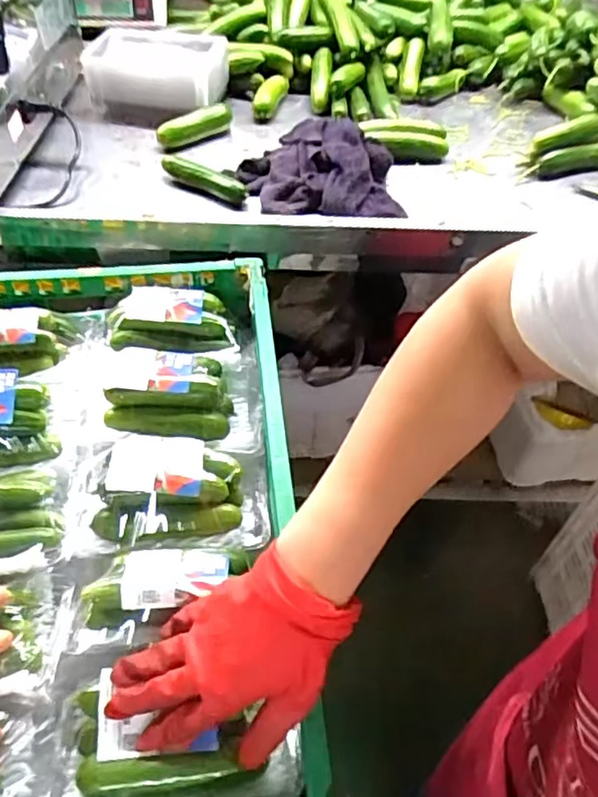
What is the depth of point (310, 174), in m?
0.765
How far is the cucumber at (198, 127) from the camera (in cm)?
87.3
